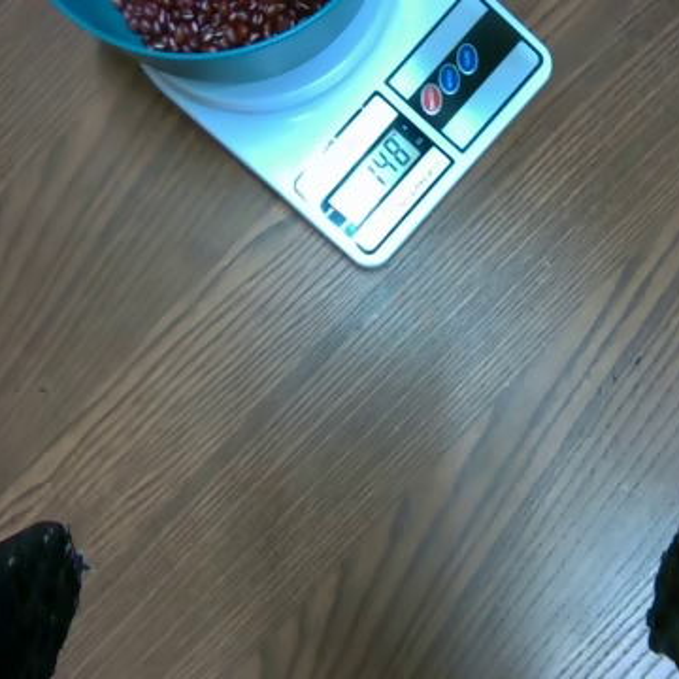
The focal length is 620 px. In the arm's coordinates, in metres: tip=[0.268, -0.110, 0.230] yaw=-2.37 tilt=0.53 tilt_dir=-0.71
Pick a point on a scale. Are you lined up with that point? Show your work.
Scale: pixel (402, 140)
Where the gripper would land: (395, 433)
Offset right in the picture ≈ 0.003 m
Offset up in the picture ≈ 0.155 m
Picture right, in the arm's axes = (cos(yaw), sin(yaw)) = (cos(-2.37), sin(-2.37)) = (-0.717, -0.697)
Picture up, in the arm's axes = (-sin(yaw), cos(yaw)) = (0.697, -0.717)
Move = offset right × picture right + offset up × picture up = 0.003 × (-0.717, -0.697) + 0.155 × (0.697, -0.717) = (0.106, -0.113) m
Target = tip + move = (0.268, -0.110) + (0.106, -0.113) = (0.374, -0.223) m
Length of the move = √(0.106² + (-0.113)²) = 0.155 m
Lined up (within 0.02 m)? 0.155 ≥ 0.02, so no
